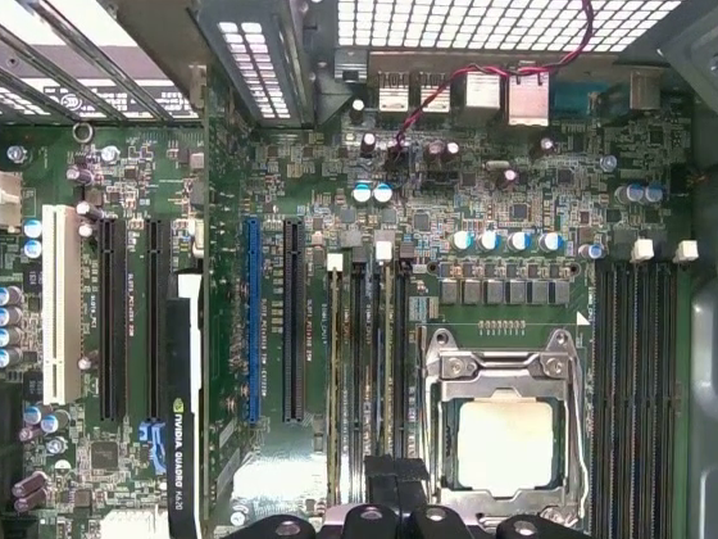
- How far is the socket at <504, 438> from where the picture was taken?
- approx. 8.9 in
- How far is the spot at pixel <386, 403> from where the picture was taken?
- approx. 9.1 in
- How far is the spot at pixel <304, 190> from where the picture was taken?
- approx. 9.2 in
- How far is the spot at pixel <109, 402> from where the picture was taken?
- approx. 8.8 in
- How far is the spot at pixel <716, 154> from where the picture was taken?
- approx. 8.8 in
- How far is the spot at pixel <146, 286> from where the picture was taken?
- approx. 8.9 in
